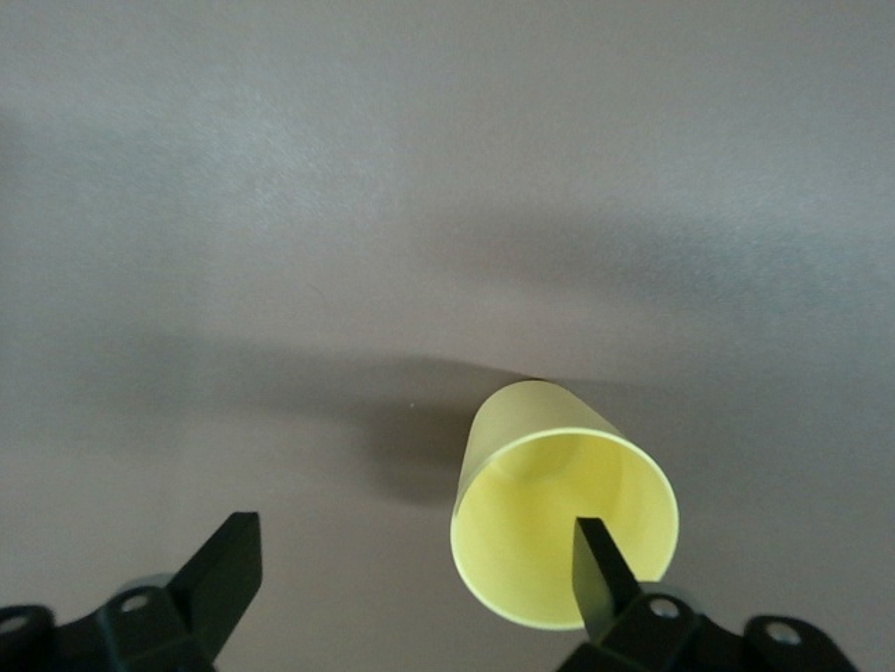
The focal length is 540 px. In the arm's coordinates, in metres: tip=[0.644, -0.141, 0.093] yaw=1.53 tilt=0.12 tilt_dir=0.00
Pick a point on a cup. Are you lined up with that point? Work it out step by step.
Cup: at (562, 522)
Spot straight below the gripper: (429, 430)
Offset right in the picture ≈ 0.058 m
Offset up in the picture ≈ -0.034 m
Picture right, in the arm's axes = (cos(yaw), sin(yaw)) = (cos(1.53), sin(1.53)) = (0.041, 0.999)
Picture up, in the arm's axes = (-sin(yaw), cos(yaw)) = (-0.999, 0.041)
Move = offset right × picture right + offset up × picture up = 0.058 × (0.041, 0.999) + (-0.034) × (-0.999, 0.041) = (0.036, 0.057) m
Goal = tip + move = (0.644, -0.141) + (0.036, 0.057) = (0.680, -0.084) m
Length of the move = √(0.036² + 0.057²) = 0.067 m
Lined up (within 0.02 m)? 0.067 ≥ 0.02, so no
